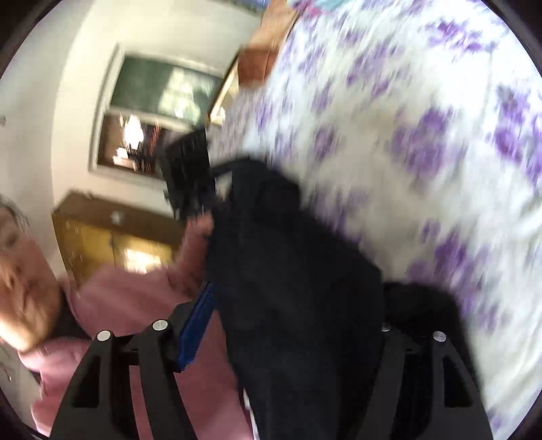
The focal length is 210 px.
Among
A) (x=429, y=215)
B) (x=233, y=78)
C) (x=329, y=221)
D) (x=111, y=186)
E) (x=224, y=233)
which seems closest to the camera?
(x=429, y=215)

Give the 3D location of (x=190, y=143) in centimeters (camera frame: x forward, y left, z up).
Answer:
(24.5, 10.9, 11.7)

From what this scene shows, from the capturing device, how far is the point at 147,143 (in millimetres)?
1534

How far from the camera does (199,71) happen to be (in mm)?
1153

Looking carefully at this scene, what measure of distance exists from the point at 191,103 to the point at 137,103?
0.496 metres

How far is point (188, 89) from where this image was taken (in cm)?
125.8

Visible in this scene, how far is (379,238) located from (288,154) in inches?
7.53

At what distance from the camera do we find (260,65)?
437 mm

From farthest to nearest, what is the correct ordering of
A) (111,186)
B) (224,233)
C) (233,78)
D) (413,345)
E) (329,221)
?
(111,186) > (233,78) > (224,233) > (329,221) > (413,345)

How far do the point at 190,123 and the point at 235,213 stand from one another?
1.655 meters

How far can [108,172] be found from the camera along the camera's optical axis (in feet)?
4.580

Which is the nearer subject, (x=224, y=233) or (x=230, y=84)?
(x=224, y=233)

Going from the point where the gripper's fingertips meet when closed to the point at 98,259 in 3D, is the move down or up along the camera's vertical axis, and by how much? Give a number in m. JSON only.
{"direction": "down", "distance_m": 0.187}

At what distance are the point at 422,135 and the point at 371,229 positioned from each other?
84 mm

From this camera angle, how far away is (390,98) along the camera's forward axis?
0.449ft

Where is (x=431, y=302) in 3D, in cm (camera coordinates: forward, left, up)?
(8.3, -8.6, -3.9)

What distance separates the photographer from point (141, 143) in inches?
60.02

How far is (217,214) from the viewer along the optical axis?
272 millimetres

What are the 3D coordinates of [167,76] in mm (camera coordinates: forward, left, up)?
(1132, 806, 1196)

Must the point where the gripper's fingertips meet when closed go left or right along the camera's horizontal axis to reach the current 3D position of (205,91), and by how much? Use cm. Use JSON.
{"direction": "left", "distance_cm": 51.9}

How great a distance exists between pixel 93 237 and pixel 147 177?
74.6 cm

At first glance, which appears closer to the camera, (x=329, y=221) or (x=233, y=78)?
(x=329, y=221)

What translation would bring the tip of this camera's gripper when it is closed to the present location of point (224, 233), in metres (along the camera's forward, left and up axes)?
(0.114, 0.057, 0.033)

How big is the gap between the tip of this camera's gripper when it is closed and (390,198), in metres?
0.106

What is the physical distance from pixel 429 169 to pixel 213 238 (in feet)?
0.791

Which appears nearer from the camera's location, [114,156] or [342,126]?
[342,126]

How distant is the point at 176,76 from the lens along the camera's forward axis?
45.16 inches
